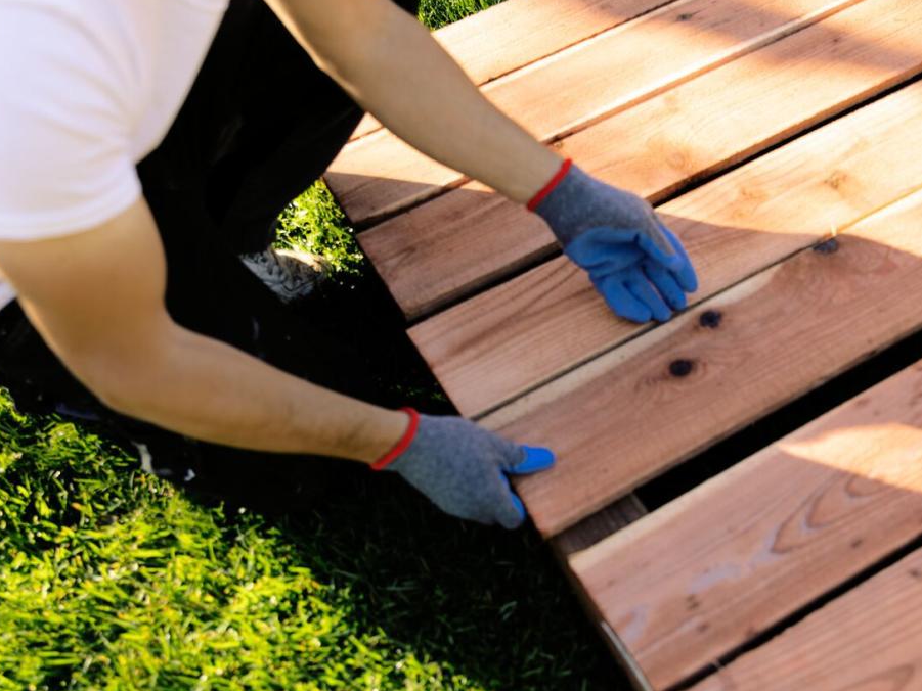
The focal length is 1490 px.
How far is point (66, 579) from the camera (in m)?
1.609
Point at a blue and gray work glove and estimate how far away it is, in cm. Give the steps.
Location: (464, 467)
Edges: (396, 445), (521, 499)
Size in pixels = √((521 - 396)² + (499 - 445)²) = 136 px
True size ≈ 12.5 cm
Distance = focal length · true size / size in pixels = 1490 · 12.5 / 136 = 136.9 cm
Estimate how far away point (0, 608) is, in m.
1.579
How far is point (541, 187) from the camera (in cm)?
146.1
